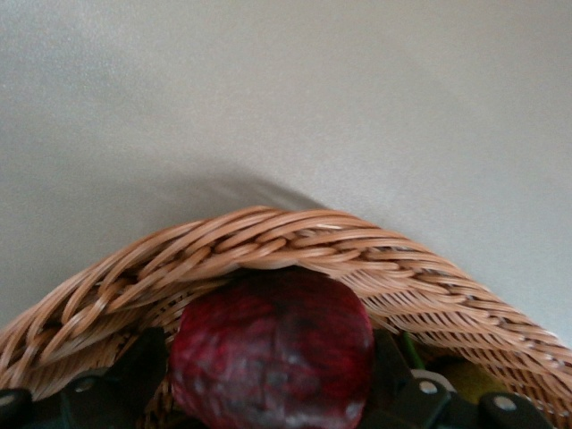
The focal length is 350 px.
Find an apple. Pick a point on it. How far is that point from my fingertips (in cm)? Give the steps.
Where the fingertips would meet: pixel (267, 349), depth ≈ 16.4 cm
Apple: pixel (273, 353), depth ≈ 11.8 cm
Ahead = object depth - fingertip depth = 11.8 - 16.4 = -4.6 cm
Right of the fingertips ≈ 0.5 cm
Down from the fingertips ≈ -1.6 cm
Straight-line distance = √(ahead² + right² + down²) = √((-4.6)² + 0.5² + (-1.6)²) = 4.9 cm
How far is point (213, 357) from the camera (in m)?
0.121
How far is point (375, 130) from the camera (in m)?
0.186
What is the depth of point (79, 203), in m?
0.160
